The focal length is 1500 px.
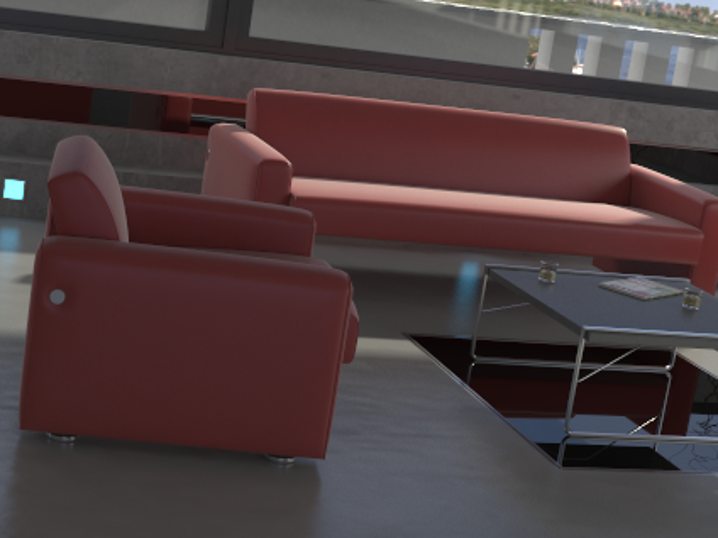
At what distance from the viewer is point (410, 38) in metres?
9.01

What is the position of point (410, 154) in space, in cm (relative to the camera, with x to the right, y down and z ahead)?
(28, -62, 810)

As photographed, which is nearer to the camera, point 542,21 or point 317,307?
point 317,307

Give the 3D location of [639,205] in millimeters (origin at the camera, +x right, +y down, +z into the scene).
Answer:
(1561, -358, 8483)

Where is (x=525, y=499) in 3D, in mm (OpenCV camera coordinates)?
(555, 771, 5103)

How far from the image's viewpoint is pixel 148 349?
484cm

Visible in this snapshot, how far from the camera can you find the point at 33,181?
8.04m

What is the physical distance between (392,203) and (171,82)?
1.86m

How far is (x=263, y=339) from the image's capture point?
4.89m

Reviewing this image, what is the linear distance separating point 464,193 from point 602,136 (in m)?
1.11

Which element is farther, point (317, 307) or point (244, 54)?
point (244, 54)

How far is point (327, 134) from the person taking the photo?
26.0 ft

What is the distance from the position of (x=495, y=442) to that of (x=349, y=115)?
284 cm

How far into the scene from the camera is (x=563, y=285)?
6485 mm

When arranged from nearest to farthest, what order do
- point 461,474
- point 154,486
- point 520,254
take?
point 154,486, point 461,474, point 520,254

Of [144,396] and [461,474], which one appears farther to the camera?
[461,474]

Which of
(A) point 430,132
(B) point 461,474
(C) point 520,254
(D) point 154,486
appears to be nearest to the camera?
(D) point 154,486

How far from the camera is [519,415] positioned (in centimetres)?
601

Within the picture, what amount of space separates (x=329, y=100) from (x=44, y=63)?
161 cm

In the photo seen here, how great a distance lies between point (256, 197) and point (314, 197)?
0.27m

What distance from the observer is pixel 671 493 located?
5404mm

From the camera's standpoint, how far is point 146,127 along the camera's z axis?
8.49 meters

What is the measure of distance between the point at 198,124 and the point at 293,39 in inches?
30.5
